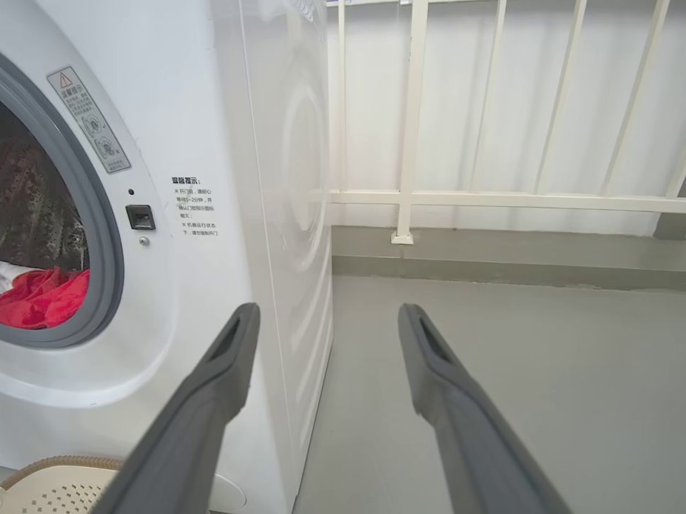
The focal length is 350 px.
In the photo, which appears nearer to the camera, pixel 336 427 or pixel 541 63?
pixel 336 427

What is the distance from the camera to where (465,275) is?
0.978m

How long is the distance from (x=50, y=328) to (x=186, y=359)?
0.561 feet

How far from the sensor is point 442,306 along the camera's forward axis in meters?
0.882

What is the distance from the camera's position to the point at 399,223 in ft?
3.383

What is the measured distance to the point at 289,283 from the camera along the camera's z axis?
1.210 ft

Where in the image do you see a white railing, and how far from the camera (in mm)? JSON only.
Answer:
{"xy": [504, 200], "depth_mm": 1012}

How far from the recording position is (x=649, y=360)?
0.714m

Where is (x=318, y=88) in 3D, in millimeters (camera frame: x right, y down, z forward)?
(-34, -224, 461)

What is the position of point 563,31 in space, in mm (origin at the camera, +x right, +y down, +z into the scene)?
(544, -560, 878)

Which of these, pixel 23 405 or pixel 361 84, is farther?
pixel 361 84

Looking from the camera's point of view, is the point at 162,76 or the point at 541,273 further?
the point at 541,273

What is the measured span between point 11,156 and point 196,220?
47.5 centimetres

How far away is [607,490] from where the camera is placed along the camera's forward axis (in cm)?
49.2

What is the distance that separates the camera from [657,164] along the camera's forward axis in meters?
1.015

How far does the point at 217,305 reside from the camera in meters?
0.277

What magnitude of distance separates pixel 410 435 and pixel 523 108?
2.880ft

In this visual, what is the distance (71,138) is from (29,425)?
390 millimetres
